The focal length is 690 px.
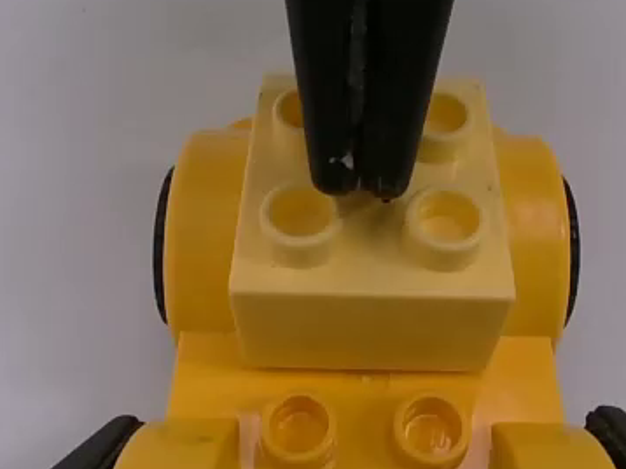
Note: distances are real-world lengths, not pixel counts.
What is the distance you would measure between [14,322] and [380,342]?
2.70 inches

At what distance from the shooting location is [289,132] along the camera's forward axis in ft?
0.295

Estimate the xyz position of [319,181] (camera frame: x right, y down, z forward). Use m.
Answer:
(0.001, -0.006, 0.079)

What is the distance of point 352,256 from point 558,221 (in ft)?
0.104

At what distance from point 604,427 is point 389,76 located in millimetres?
52

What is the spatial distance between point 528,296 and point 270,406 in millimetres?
38

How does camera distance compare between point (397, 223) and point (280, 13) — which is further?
point (280, 13)

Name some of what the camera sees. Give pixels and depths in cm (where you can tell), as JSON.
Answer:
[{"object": "tyres", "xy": [576, 251]}, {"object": "pale brick", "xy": [373, 321], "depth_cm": 8.2}]

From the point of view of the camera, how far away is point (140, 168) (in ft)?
0.454

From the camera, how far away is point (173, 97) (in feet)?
0.489

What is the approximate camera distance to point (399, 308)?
7.9 cm

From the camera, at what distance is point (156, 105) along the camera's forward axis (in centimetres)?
14.8

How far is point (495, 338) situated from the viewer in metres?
0.083

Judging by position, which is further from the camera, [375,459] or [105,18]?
[105,18]

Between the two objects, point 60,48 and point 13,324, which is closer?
point 13,324

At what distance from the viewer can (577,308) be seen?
118 mm

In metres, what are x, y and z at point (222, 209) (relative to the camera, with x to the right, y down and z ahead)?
(-0.012, -0.004, 0.093)

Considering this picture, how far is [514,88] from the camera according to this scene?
14.8 centimetres
